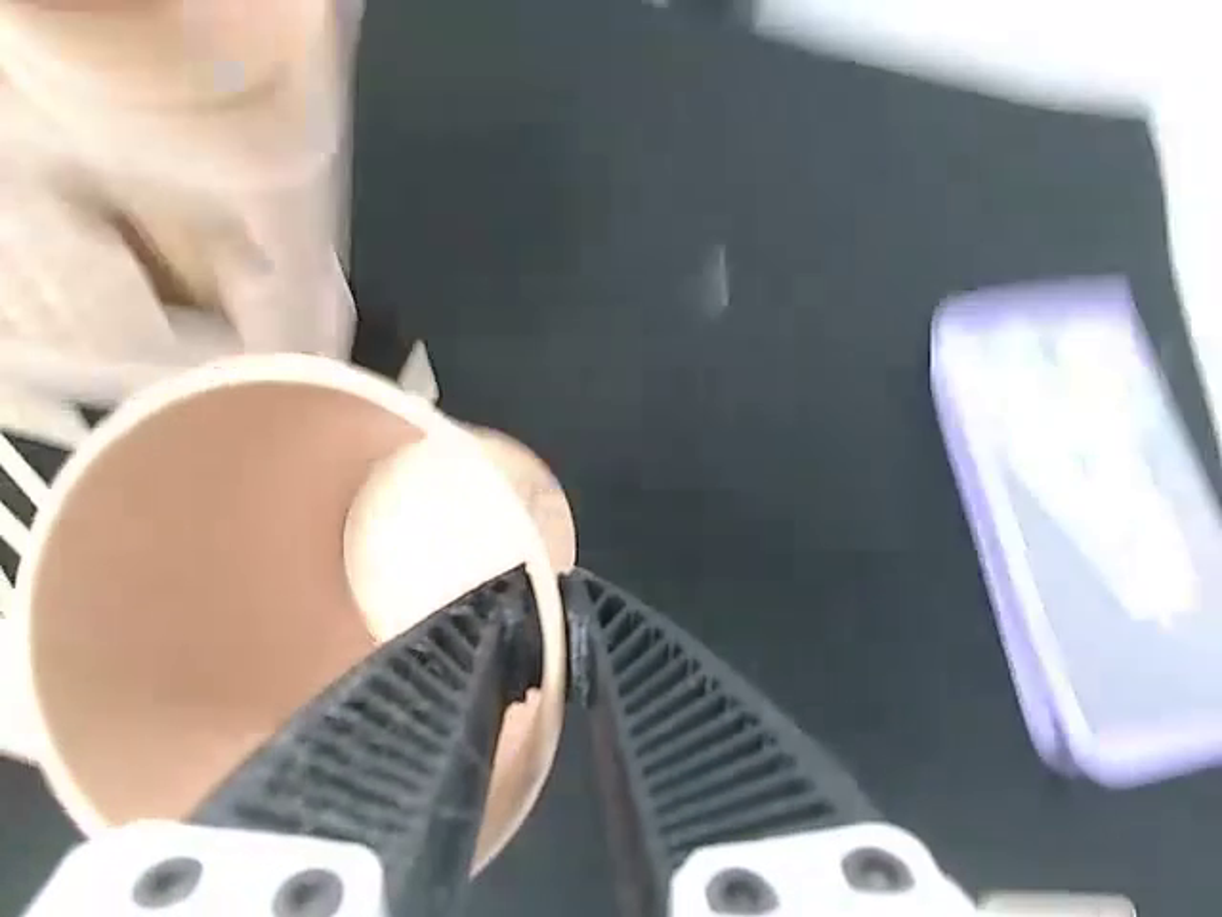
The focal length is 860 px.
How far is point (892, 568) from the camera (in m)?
0.382
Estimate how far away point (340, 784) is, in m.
0.088
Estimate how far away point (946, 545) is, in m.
0.393
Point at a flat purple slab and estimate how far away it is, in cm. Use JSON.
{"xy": [1079, 528], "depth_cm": 40.7}
